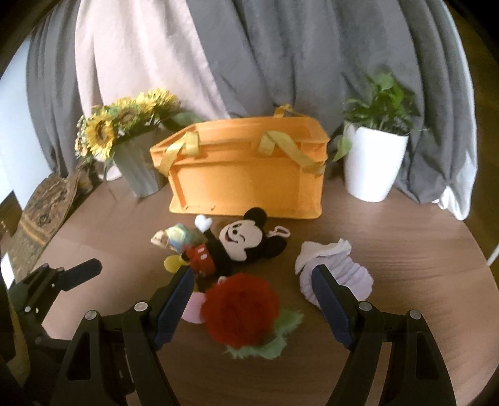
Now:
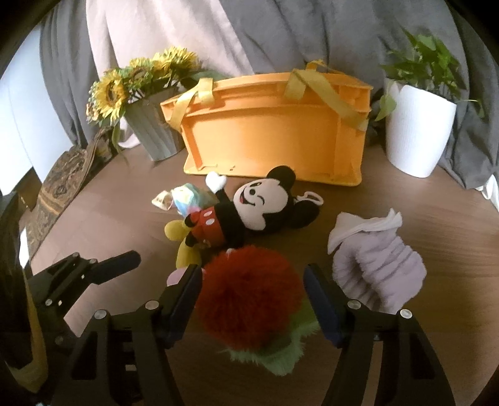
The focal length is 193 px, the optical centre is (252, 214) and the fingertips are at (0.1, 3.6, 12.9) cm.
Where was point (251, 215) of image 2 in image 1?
[235, 250]
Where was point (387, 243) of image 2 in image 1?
[339, 262]
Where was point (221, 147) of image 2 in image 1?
[203, 191]
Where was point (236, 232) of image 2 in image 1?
[224, 263]
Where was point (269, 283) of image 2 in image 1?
[258, 297]
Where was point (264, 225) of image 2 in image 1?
[245, 256]
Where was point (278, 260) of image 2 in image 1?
[261, 281]
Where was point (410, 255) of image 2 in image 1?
[358, 270]
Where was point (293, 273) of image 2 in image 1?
[272, 290]
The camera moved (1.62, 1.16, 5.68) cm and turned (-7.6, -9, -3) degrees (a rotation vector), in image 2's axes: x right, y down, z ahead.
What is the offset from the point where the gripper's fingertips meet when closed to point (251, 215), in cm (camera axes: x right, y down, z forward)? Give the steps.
Same point in image 1: (235, 250)
Lens distortion: small
Corrected for the turn = (235, 250) rotated by (7.6, 9, 3) degrees = (264, 224)
Parallax in x = 264 - 251 = 13 px
Pixels from centre = 264 - 252 = 12 px
Depth = (focal length × move right - pixels from centre × move ahead) / parallax = (193 × 1.62 - 12 × 5.68) / 13 = (312.66 - 68.16) / 13 = 244.5 / 13 = 18.8 cm
Right of the camera = (x - centre x) × depth / focal length = (251 - 252) × 18.8 / 193 = -0.1 cm
Down from the camera = (y - centre y) × depth / focal length = (215 - 214) × 18.8 / 193 = 0.1 cm
Offset = (right, down, depth) - fingertips = (-0.1, 0.1, 18.8) - (0.1, 3.6, 12.9) = (-0.2, -3.5, 5.9) cm
Between the fingers? no
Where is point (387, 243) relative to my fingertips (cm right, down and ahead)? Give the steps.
Same point in image 1: (339, 262)
Lens distortion: too large to triangulate
Depth ≈ 12.1 cm
Right of the camera ≈ 10.4 cm
Down from the camera ≈ 2.2 cm
Offset = (right, down, depth) - fingertips = (10.4, 2.2, 12.1) - (0.1, 3.6, 12.9) = (10.3, -1.4, -0.8) cm
Between the fingers? no
